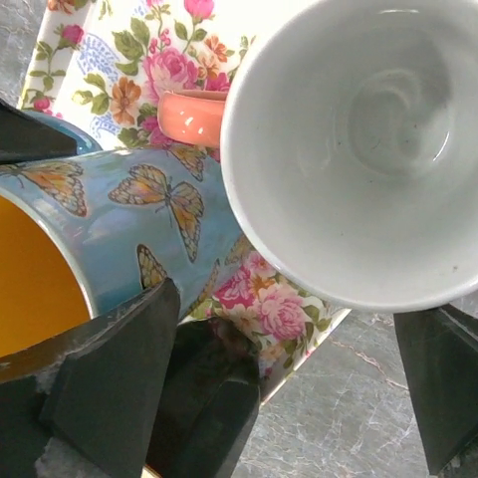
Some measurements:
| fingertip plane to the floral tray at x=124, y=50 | 13.7 cm |
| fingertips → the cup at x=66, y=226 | 7.1 cm |
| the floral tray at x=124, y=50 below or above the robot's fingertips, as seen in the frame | above |
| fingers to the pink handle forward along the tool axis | 3.3 cm |
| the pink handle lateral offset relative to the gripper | left: 2.8 cm |
